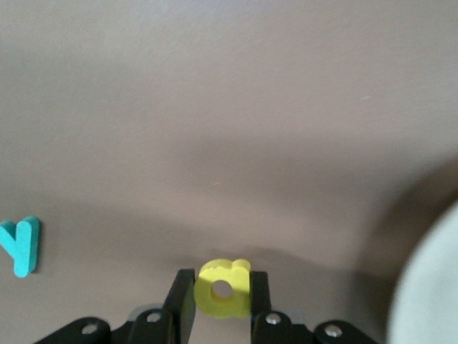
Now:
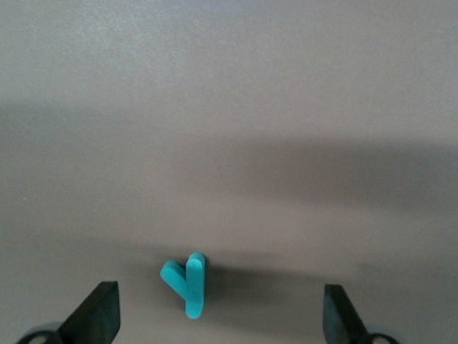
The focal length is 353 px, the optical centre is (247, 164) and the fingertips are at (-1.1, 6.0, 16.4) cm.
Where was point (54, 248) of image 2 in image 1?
out of view
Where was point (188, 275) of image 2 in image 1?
[18, 235]
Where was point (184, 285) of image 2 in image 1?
[13, 243]
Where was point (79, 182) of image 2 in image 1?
out of view
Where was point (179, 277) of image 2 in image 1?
[8, 236]
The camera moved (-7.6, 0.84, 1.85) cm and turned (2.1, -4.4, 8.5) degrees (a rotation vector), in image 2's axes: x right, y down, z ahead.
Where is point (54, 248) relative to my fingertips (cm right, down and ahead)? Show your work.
Same point in image 1: out of view, so can't triangulate
Depth by eye ≈ 19.7 cm
Right of the camera ≈ -10.9 cm
Down from the camera ≈ 4.8 cm
Offset = (right, down, depth) - fingertips = (-10.9, 4.8, 19.7) - (-1.1, 6.0, 16.4) = (-9.8, -1.2, 3.3) cm
Between the fingers? no
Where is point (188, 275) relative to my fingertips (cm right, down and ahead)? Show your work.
Same point in image 1: (18, 235)
Lens distortion: small
With the camera's turn undone = (18, 235) rotated by (-2.1, 4.4, -8.5) degrees = (66, 275)
Shift in x = 66 - 188 = -122 px
Pixels from centre = 66 - 247 = -181 px
Depth = (focal length · move right - pixels from centre · move ahead) / shift = (353 · (-7.6) - (-181) · 1.85) / (-122) = (-2682.8 - (-334.85)) / (-122) = -2347.95 / (-122) = 19.2 cm
Right of the camera = (x - centre x) · depth / focal length = (188 - 247) · 19.2 / 353 = -3.2 cm
Down from the camera = (y - centre y) · depth / focal length = (275 - 164) · 19.2 / 353 = 6.0 cm
Offset = (right, down, depth) - fingertips = (-3.2, 6.0, 19.2) - (-1.1, 6.0, 16.4) = (-2.1, 0.0, 2.8) cm
Between the fingers? no
